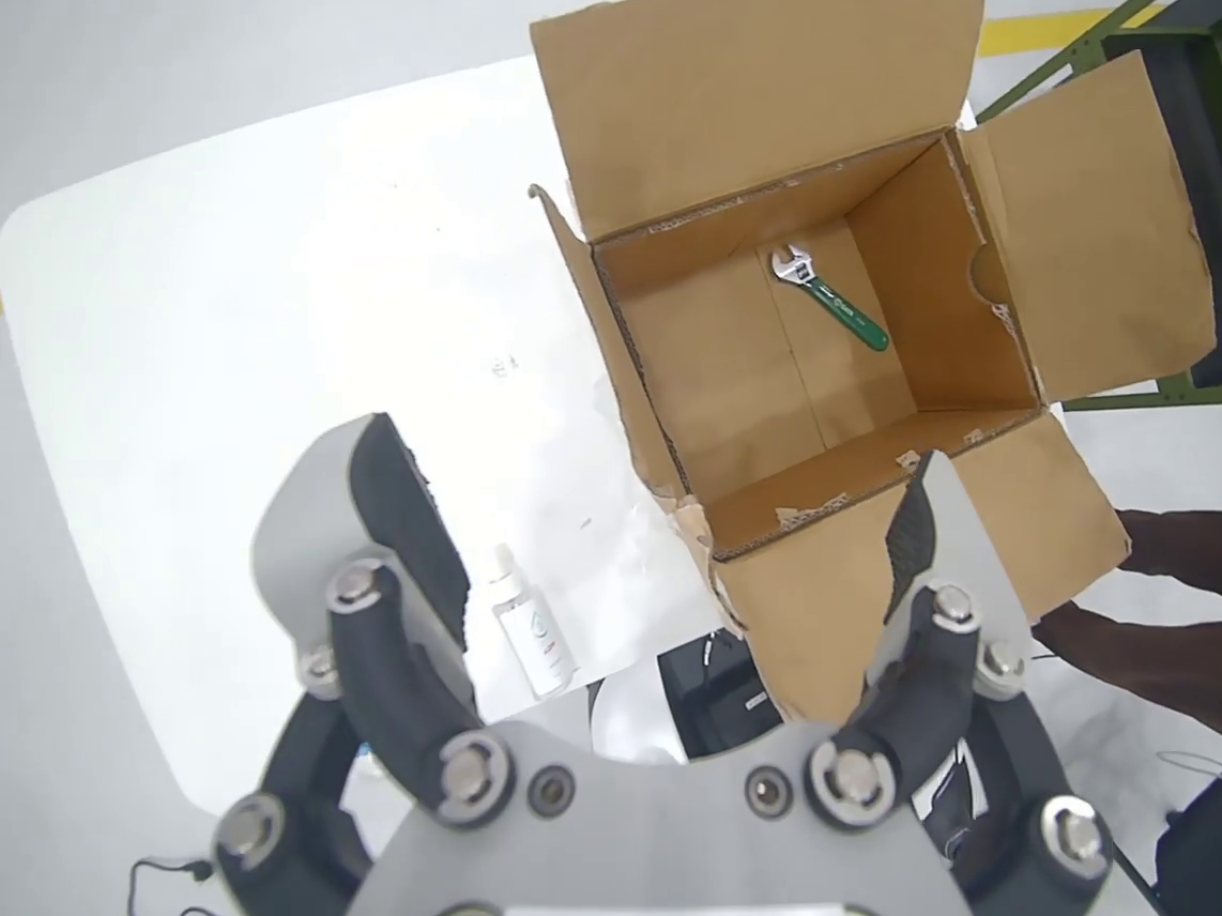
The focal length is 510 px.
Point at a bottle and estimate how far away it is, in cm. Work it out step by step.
Pixel: (529, 622)
Opposite edges: (503, 632), (549, 608)
Apparent size = sqrt((549 - 503)^2 + (632 - 608)^2) = 52 px
Real size ≈ 4.5 cm
Depth = focal length * real size / apparent size = 510 * 4.5 / 52 = 44.1 cm
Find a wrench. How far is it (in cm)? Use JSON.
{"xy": [827, 295], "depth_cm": 52.1}
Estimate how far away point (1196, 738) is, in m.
1.423
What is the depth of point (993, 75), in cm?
129.5
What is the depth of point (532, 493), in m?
0.489
